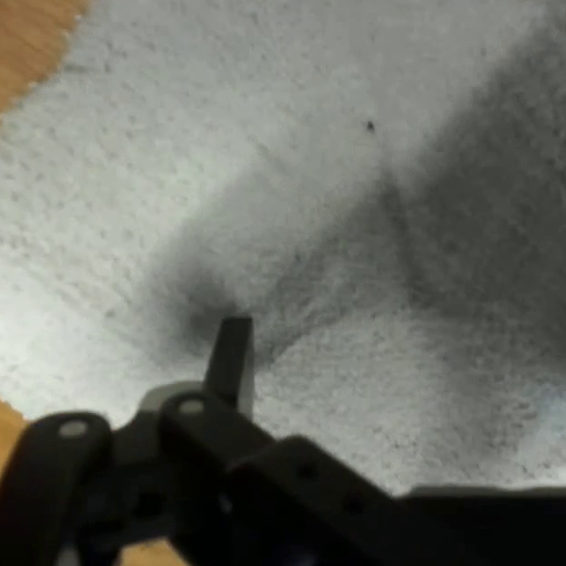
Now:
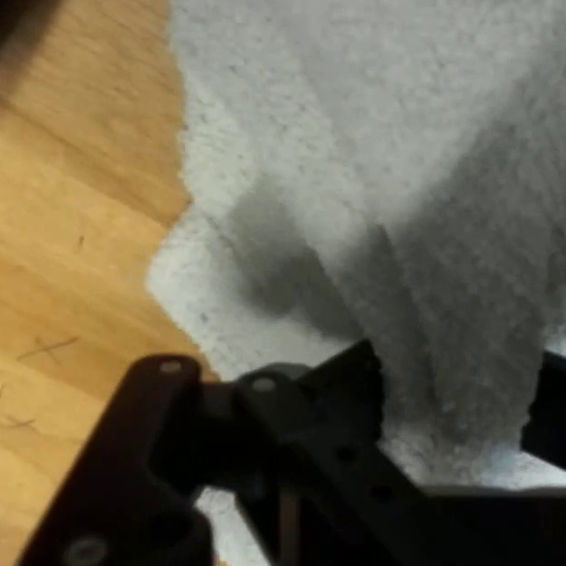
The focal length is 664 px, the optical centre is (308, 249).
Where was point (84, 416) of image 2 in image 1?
out of view
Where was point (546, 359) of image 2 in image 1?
moved
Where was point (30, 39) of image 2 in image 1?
out of view
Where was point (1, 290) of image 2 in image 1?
out of view
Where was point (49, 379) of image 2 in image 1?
out of view
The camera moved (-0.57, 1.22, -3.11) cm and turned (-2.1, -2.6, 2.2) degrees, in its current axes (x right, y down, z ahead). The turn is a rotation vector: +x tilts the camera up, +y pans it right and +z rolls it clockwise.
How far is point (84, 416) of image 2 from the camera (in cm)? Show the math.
Match in image 1: out of view, so can't triangulate
Depth ≈ 24.5 cm
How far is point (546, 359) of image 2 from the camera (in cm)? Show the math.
Match in image 1: it moved, so can't triangulate
Depth ≈ 14.2 cm
